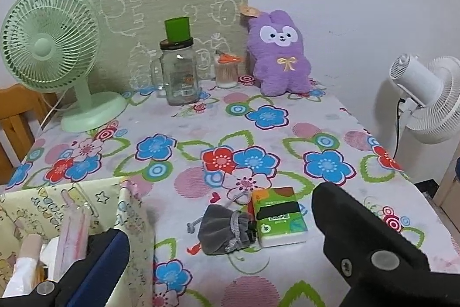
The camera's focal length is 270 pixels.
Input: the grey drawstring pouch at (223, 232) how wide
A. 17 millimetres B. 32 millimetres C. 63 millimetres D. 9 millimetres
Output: C.
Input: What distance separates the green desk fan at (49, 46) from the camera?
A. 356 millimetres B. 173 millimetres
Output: A.
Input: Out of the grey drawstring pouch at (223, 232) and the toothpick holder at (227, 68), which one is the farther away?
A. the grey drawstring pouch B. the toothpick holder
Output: B.
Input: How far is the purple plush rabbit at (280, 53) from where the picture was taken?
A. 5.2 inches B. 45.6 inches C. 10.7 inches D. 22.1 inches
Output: D.
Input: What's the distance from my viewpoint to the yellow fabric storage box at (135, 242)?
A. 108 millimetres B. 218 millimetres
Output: B.
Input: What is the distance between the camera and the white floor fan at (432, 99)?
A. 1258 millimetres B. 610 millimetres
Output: B.
